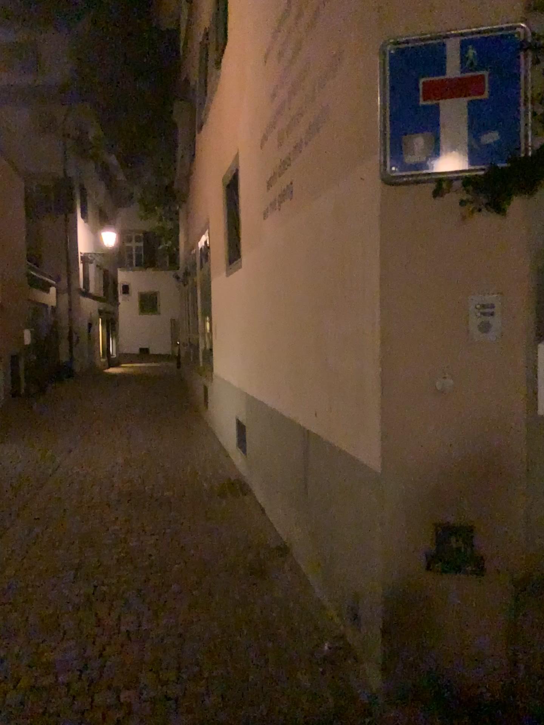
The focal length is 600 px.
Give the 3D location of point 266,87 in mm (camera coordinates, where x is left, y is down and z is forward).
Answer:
(31, -1888, 4266)

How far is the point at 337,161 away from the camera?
3.03 metres

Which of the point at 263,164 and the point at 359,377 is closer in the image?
the point at 359,377

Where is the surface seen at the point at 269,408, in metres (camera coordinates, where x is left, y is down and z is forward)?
(0.01, 0.40, 4.49)

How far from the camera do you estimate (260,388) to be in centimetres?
475

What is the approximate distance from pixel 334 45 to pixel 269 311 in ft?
6.21

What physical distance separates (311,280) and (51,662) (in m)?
2.32

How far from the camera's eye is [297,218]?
3.54 metres

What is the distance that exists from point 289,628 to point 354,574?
1.39 feet

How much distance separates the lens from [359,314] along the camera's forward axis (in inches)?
116

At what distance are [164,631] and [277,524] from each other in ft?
4.62

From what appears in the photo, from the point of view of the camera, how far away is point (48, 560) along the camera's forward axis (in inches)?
162

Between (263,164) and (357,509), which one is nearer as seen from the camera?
(357,509)

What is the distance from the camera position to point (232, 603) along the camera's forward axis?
3.36m

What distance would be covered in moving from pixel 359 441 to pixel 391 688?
3.55 ft

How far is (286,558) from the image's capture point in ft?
13.0

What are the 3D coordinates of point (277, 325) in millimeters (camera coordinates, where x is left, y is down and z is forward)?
(-48, -201, 4188)

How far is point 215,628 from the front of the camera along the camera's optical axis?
3.07 m

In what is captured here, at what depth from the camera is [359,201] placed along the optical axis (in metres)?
2.91

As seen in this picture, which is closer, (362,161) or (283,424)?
(362,161)

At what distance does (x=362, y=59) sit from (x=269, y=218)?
1.61 m

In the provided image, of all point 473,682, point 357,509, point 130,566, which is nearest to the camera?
point 473,682

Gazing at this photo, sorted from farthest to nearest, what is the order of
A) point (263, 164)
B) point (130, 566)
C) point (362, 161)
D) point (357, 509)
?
point (263, 164) > point (130, 566) > point (357, 509) > point (362, 161)
